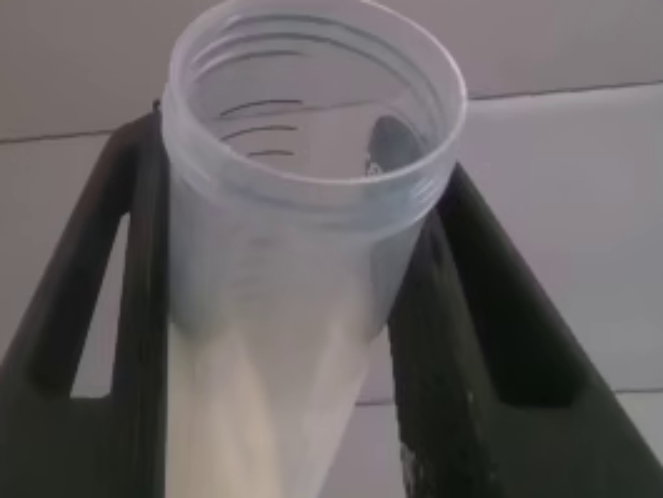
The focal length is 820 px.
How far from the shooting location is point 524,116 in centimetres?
114.6

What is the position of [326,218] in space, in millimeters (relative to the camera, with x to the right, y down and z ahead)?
(-1, -3, 93)

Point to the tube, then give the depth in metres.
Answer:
(301, 264), 0.098 metres

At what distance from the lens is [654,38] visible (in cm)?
114.7

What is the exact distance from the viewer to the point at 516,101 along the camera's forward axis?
45.44 inches

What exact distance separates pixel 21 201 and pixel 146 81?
0.803 feet

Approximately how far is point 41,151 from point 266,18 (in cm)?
108.7

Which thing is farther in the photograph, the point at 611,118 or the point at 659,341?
the point at 611,118

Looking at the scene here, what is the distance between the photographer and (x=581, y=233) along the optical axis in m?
1.097

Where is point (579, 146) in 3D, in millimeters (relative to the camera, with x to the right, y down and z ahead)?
(323, -139, 1134)

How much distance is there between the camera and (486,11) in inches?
44.08

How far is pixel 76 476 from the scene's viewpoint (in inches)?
2.75

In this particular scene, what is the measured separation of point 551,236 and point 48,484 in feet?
3.509

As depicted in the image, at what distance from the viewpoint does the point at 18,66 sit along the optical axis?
109.2 centimetres

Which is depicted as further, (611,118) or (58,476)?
(611,118)

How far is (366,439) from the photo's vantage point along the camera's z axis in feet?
3.140

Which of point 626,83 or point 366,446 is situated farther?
point 626,83

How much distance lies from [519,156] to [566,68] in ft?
0.464
